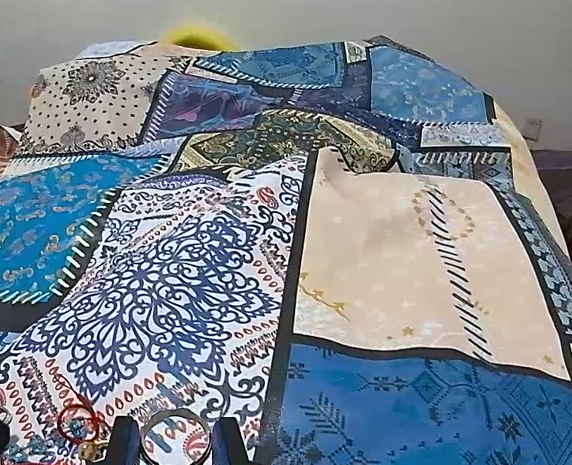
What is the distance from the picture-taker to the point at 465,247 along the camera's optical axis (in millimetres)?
288

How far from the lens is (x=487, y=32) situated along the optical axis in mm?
1292

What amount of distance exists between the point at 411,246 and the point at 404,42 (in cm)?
131.4

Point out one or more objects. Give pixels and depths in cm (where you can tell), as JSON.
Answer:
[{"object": "large thin metal hoop", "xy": [175, 442]}, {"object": "patchwork bedspread", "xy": [464, 459], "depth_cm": 14.5}]

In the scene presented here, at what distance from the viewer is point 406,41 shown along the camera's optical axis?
136.2 centimetres

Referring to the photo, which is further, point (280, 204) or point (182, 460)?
point (280, 204)

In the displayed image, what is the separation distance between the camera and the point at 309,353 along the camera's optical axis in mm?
188

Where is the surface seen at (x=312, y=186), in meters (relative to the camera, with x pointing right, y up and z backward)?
(0.019, 0.032, -0.301)

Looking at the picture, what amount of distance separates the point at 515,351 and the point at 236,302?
0.16 meters

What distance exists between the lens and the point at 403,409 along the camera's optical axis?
16.5 centimetres

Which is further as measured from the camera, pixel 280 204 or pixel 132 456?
pixel 280 204

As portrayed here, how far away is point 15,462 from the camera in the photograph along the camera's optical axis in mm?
134

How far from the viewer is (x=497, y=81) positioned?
1396 millimetres

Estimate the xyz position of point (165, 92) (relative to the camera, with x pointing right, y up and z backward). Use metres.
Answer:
(-0.176, 0.226, -0.647)

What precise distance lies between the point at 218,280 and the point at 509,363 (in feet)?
0.53

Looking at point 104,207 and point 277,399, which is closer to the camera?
point 277,399

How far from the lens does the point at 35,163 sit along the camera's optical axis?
1.908ft

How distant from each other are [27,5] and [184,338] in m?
1.66
